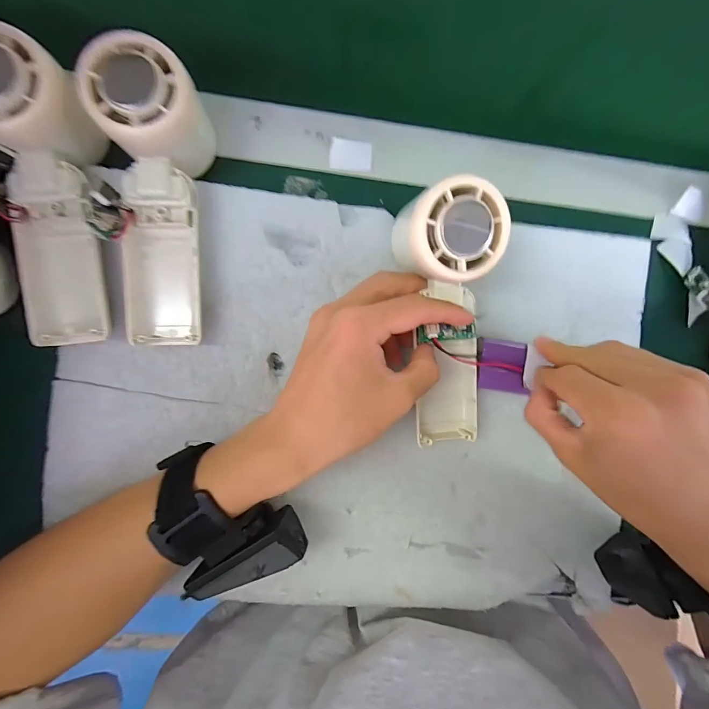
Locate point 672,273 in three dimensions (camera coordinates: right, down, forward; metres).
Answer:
(0.247, -0.063, 0.270)

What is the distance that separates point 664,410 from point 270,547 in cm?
21.1

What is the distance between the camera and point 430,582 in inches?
9.67

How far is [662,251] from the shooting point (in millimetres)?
270

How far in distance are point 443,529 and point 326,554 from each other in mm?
85

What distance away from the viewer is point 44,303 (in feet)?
0.708

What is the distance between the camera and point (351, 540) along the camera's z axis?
0.800ft

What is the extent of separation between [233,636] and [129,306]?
235mm

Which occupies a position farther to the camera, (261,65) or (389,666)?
(261,65)

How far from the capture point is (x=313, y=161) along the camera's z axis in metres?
0.249

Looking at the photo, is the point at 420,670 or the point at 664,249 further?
the point at 664,249

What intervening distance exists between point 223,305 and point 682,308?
343 millimetres

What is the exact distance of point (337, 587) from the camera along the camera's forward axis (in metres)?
0.242

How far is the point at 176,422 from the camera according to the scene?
22.9cm

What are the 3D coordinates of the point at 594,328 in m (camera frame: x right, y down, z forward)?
(0.177, -0.019, 0.256)

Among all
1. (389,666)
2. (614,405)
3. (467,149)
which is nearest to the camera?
(614,405)

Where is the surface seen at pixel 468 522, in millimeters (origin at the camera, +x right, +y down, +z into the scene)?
(82, 122, 251)

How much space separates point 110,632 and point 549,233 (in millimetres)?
386

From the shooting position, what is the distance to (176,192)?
0.209 meters

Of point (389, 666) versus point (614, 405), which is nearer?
point (614, 405)

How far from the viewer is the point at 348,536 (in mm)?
244

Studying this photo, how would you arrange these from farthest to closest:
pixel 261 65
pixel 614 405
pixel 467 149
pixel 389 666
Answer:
pixel 261 65 > pixel 467 149 > pixel 389 666 > pixel 614 405

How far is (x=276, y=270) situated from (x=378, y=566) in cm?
21.8
